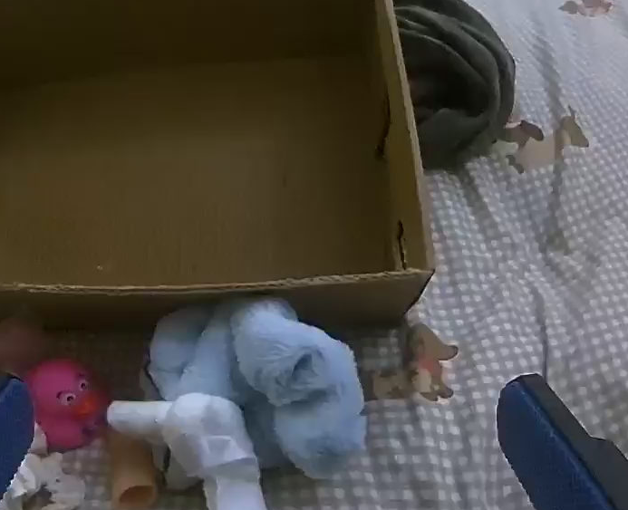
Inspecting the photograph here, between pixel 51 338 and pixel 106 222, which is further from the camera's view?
pixel 106 222

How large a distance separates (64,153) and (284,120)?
0.470 feet

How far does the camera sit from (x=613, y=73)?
0.381 metres

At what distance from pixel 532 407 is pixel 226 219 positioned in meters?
0.236

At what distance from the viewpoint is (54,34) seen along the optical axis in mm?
302

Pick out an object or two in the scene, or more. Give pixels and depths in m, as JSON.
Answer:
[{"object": "rolled white sock", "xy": [225, 455], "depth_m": 0.184}, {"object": "open cardboard box", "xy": [130, 296], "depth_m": 0.201}, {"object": "dark grey garment", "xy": [456, 74], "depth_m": 0.329}, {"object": "pink toy duck", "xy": [66, 400], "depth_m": 0.222}, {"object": "fluffy light-blue plush", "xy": [275, 382], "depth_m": 0.189}]

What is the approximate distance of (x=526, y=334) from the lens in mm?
264

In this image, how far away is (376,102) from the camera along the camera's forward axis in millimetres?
305

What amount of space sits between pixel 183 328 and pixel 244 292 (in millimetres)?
31

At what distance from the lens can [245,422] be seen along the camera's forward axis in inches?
8.00

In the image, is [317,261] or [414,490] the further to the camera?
[317,261]

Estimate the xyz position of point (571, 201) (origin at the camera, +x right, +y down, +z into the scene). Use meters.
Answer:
(0.161, -0.031, 0.321)

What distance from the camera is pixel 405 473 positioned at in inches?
8.31

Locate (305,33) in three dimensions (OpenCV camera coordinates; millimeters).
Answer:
(-4, -136, 323)

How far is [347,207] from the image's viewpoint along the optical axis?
0.311 m

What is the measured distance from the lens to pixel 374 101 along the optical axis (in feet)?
1.030

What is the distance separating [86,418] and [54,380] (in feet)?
0.076

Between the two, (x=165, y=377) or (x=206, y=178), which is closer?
(x=165, y=377)
